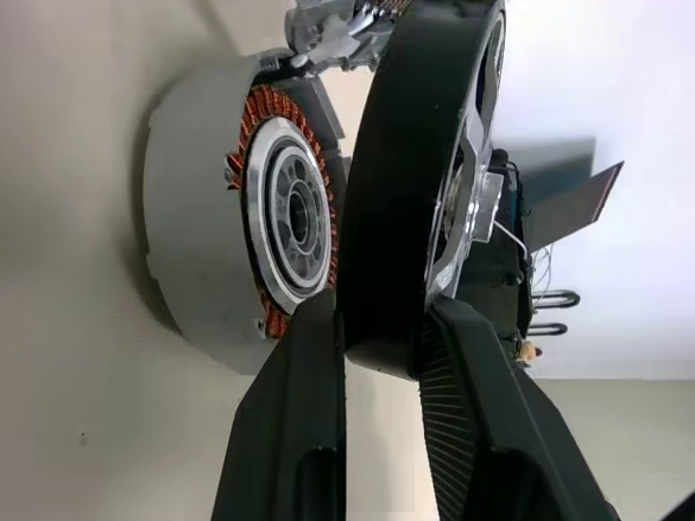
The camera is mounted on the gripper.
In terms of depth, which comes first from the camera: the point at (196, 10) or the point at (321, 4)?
the point at (321, 4)
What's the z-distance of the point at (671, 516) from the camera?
177 millimetres
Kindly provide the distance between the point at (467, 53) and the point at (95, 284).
82 millimetres
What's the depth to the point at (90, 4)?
95 millimetres
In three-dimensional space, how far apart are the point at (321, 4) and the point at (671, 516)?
215 millimetres
